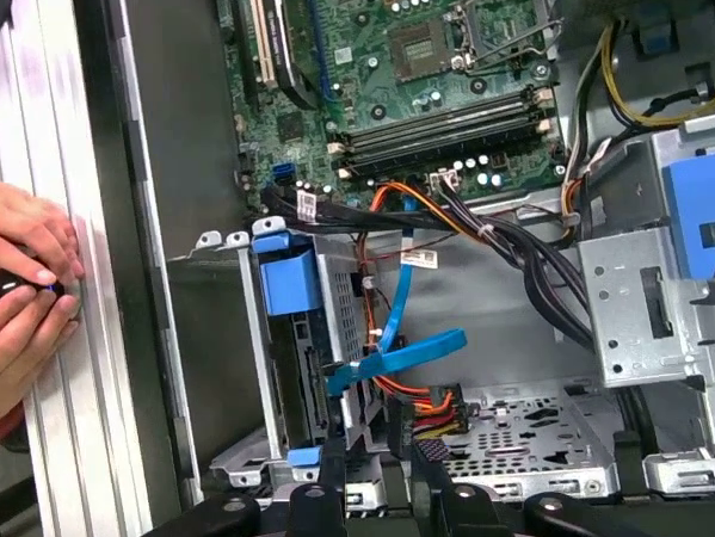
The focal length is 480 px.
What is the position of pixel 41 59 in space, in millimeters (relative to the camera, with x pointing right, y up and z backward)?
(-318, 211, -471)

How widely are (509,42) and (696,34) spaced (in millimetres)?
125

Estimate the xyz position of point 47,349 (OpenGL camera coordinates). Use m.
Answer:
(-0.282, -0.073, -0.421)

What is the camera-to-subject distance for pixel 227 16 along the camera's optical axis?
15.74 inches

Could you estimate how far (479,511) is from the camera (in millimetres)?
104

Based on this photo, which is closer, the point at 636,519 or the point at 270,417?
the point at 636,519

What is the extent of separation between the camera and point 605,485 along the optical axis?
187 millimetres

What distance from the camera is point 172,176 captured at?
11.45 inches

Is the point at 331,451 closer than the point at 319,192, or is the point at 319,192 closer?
the point at 331,451

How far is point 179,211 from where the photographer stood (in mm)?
286

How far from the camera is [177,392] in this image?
235mm

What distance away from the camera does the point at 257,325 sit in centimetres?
23.8

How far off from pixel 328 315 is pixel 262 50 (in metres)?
0.247

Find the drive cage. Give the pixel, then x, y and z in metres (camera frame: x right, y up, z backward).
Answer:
(290,359), at (-0.034, -0.046, -0.236)

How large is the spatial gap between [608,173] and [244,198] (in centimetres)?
26.0

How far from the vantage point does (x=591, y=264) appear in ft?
0.638

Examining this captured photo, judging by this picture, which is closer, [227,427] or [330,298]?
[330,298]

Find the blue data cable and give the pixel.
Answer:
(408, 345)

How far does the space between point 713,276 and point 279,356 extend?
0.188 meters
